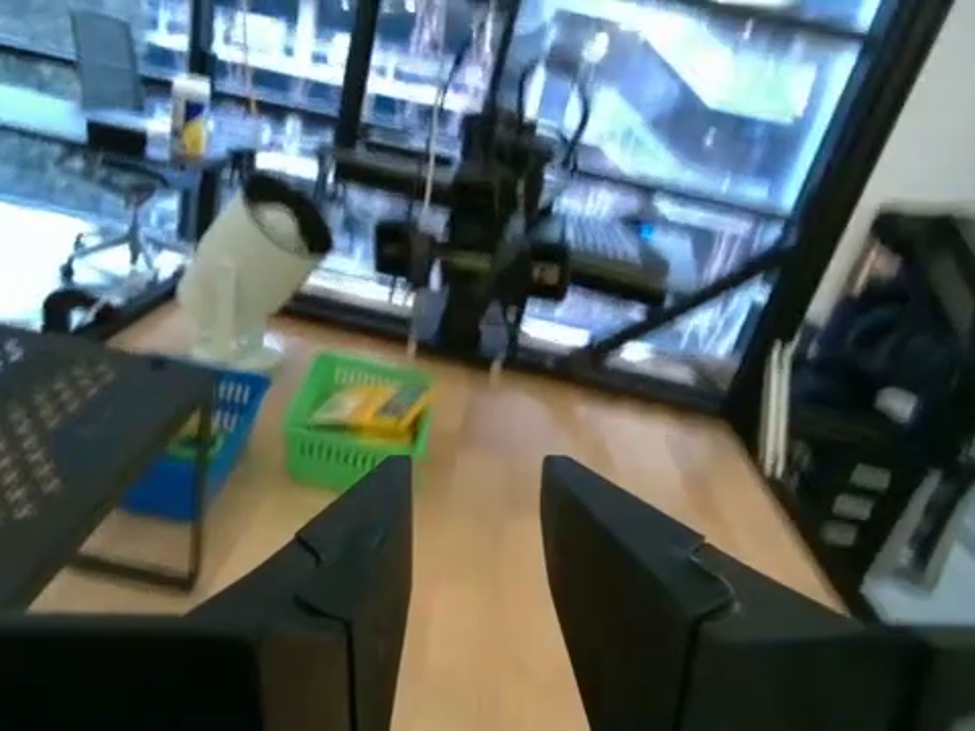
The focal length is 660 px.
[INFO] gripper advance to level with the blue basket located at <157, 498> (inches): 11.6
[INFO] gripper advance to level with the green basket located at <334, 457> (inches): 14.4
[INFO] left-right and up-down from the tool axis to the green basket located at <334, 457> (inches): left: 2.9; down: 7.3
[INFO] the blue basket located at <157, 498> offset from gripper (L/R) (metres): left: 0.187
